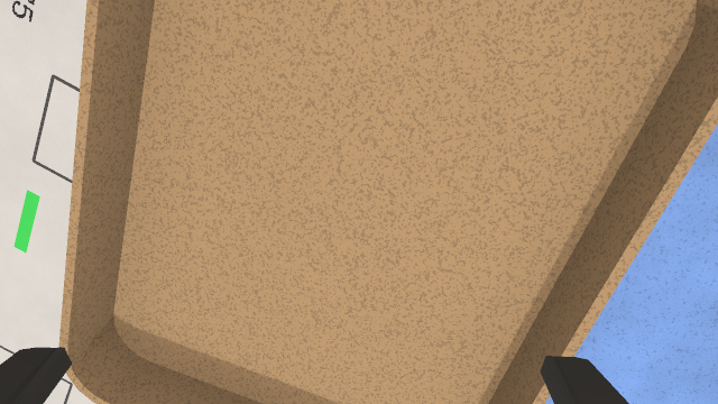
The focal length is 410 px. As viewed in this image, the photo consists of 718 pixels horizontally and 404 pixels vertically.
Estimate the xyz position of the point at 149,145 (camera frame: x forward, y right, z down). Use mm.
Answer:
(220, -111, -30)

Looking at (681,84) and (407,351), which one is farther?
(407,351)

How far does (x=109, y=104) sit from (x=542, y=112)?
7.81 inches

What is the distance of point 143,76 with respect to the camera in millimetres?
208

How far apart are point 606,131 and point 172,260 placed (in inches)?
9.27

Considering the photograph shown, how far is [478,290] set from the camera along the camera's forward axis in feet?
0.718

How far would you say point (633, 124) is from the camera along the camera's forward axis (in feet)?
0.604

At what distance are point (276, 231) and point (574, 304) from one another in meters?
0.150

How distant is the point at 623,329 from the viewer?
0.714 ft

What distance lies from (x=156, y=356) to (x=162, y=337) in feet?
0.053

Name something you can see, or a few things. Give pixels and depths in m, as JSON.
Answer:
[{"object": "tray", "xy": [367, 191], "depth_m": 0.211}]

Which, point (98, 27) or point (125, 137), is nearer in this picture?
point (98, 27)

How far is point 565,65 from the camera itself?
18.1cm

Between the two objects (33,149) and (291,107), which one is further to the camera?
(33,149)

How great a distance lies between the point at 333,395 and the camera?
0.253 metres

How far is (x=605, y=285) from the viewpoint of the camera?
0.562 ft

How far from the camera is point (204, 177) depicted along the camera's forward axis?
0.221m

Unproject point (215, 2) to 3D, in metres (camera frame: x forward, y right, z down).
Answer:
(0.193, -0.067, -0.093)
